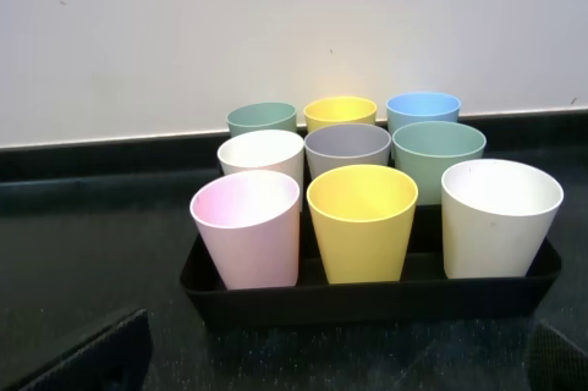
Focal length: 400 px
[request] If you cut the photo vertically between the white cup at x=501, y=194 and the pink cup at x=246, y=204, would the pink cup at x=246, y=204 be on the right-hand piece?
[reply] no
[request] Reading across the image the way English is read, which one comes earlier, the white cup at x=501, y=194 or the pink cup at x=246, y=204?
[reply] the pink cup
